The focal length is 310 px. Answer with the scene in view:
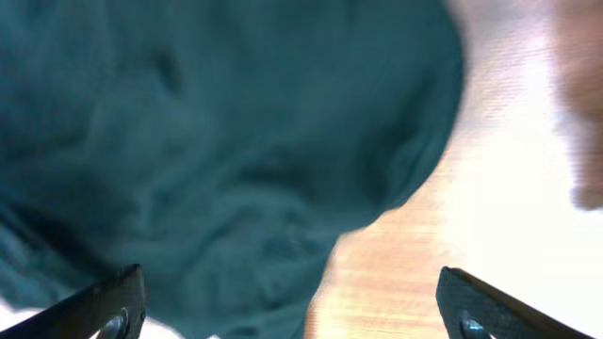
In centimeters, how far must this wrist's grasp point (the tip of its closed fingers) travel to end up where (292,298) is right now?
18.7

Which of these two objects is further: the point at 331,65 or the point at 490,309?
the point at 331,65

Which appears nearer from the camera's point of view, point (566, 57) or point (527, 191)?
point (566, 57)

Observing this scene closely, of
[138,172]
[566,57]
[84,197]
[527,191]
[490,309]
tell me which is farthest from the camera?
[84,197]

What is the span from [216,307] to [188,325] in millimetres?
41

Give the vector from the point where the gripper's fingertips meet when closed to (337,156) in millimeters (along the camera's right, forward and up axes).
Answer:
(28, 119, 43)

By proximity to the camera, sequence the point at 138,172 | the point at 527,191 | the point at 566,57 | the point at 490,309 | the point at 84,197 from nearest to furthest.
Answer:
1. the point at 490,309
2. the point at 566,57
3. the point at 527,191
4. the point at 138,172
5. the point at 84,197

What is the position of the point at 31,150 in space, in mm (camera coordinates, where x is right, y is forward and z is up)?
(-245, 277, 17)

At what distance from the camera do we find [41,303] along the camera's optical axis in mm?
302

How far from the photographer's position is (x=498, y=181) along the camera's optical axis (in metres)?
0.197

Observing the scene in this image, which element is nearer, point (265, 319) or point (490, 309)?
point (490, 309)

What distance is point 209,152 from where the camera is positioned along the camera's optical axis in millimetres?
232

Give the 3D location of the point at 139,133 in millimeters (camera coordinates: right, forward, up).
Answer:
(-127, 243, 28)

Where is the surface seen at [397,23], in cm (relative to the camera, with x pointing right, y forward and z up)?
(5.6, 17.3, 8.3)

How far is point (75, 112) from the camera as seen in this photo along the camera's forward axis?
24.8 cm

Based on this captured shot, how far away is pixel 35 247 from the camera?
0.298 meters

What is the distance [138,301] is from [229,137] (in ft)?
0.490

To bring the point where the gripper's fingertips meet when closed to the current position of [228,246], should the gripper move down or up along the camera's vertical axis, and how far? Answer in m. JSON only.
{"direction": "down", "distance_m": 0.033}

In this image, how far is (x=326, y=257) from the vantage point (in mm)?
250

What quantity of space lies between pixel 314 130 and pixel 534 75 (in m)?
0.130

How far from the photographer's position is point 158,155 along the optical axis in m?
0.246

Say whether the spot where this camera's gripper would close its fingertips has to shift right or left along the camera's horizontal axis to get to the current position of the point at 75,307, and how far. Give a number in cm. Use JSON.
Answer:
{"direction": "left", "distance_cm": 4.7}

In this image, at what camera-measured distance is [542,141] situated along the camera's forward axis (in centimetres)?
18.1

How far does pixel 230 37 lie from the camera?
7.68 inches

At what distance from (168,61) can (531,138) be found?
0.240 m

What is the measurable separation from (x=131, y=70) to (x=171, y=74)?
0.033 meters

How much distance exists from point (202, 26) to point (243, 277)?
20.4cm
